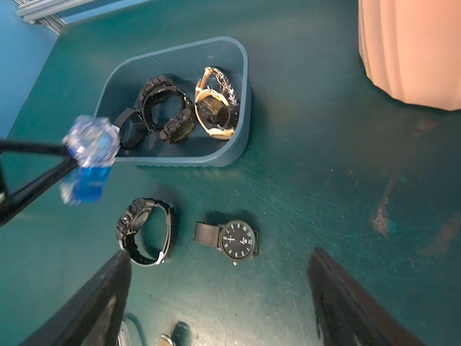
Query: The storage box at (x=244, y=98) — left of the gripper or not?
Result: no
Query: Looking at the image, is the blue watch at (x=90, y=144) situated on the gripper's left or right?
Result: Left, judging by the image.
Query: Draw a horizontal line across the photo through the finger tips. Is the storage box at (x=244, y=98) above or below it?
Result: The storage box at (x=244, y=98) appears above the finger tips in the photo.
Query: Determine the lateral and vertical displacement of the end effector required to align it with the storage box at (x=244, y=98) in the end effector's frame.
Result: Move the gripper 3.3 cm right and 2.0 cm up.
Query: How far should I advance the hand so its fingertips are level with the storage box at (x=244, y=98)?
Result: 18.0 cm or so.
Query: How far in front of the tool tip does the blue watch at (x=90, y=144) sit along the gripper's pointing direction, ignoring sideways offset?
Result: Close to 11.2 cm.
